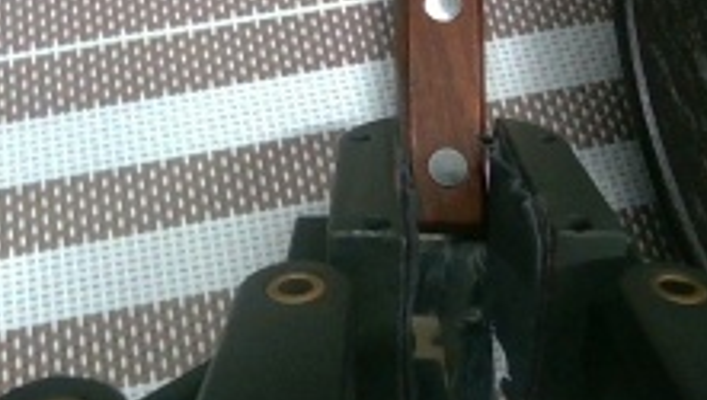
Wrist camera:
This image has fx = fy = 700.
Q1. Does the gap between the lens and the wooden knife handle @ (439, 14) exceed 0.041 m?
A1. yes

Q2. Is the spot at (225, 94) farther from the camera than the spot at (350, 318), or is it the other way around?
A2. spot at (225, 94)

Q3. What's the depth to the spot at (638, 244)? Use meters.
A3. 0.111

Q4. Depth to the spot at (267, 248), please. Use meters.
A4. 0.111

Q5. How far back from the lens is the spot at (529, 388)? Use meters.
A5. 0.079

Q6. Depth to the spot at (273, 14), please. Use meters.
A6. 0.122

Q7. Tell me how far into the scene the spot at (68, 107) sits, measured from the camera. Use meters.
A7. 0.118

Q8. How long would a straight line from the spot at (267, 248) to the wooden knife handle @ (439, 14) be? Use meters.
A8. 0.045

